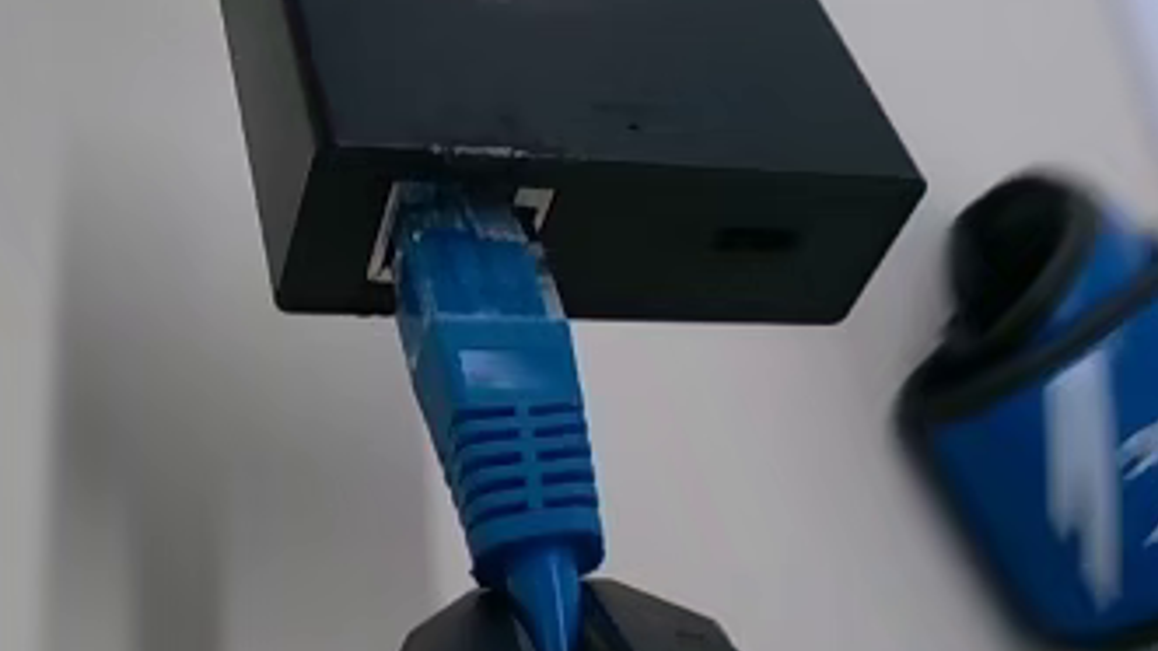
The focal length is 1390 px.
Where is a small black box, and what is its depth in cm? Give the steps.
Location: (620, 54)
Opposite edges: (237, 77), (870, 90)
Size in the image = sqrt((870 - 237)^2 + (90 - 77)^2) = 633 px
Physical size: about 5.9 cm
Distance from the camera = focal length * physical size / size in the image = 1390 * 5.9 / 633 = 13.0 cm
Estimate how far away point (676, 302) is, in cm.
13.0
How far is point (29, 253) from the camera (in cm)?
16.8
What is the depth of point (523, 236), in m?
0.111
